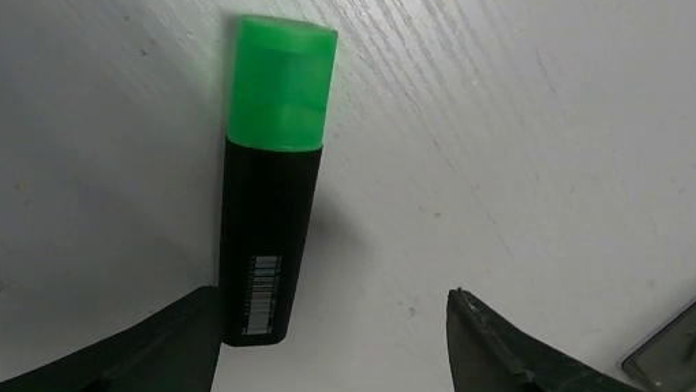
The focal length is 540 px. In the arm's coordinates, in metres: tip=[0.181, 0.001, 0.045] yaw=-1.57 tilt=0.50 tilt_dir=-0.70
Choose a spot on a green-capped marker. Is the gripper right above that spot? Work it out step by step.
Green-capped marker: at (284, 58)
Where the gripper would land: (308, 255)
Error right in the picture ≈ -0.005 m
Error up in the picture ≈ 0.062 m
Picture right, in the arm's axes = (cos(yaw), sin(yaw)) = (cos(-1.57), sin(-1.57)) = (0.001, -1.000)
Picture up, in the arm's axes = (-sin(yaw), cos(yaw)) = (1.000, 0.001)
Move = error right * picture right + error up * picture up = -0.005 * (0.001, -1.000) + 0.062 * (1.000, 0.001) = (0.062, 0.005) m
Target = tip + move = (0.181, 0.001) + (0.062, 0.005) = (0.243, 0.006) m
Length of the move = sqrt(0.062^2 + 0.005^2) = 0.062 m
Lined up (within 0.02 m)? 0.062 >= 0.02, so no
